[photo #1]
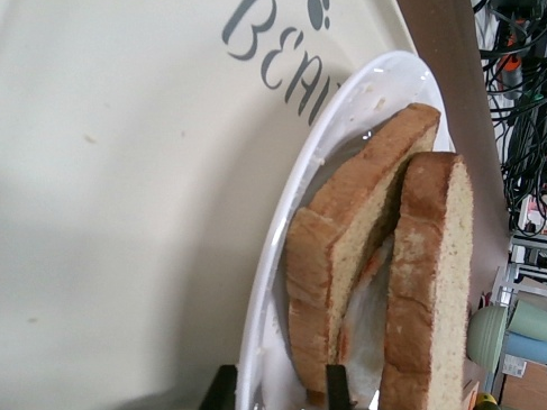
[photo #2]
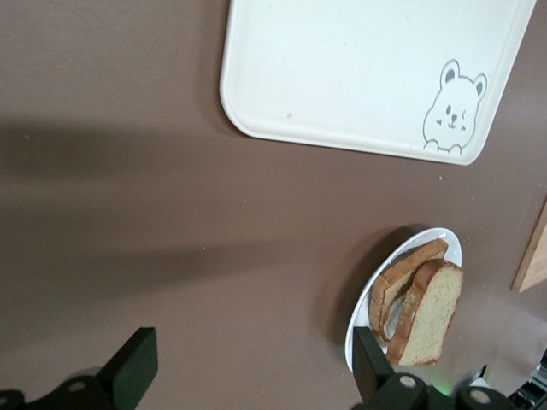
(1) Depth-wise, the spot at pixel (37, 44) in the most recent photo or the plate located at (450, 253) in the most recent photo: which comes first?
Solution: spot at pixel (37, 44) in the most recent photo
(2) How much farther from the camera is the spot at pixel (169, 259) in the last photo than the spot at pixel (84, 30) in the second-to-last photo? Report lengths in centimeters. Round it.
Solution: 15
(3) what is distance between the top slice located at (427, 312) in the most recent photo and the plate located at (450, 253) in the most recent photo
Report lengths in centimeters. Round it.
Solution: 10
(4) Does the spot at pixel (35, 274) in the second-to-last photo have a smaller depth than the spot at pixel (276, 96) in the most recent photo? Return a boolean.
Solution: True
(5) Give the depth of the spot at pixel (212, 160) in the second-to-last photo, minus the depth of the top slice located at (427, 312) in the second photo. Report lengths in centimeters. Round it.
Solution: -25
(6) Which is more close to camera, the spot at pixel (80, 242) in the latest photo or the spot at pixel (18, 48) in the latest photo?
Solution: spot at pixel (18, 48) in the latest photo
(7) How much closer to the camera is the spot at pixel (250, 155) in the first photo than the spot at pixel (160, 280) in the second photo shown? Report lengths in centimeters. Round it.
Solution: 10
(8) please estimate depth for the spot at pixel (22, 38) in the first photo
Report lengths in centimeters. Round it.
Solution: 10
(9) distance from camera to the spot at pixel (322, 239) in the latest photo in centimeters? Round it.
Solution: 35
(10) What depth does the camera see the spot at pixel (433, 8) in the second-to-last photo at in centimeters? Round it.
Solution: 32
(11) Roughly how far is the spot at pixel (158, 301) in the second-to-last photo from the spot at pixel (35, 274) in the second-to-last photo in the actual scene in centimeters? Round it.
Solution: 4
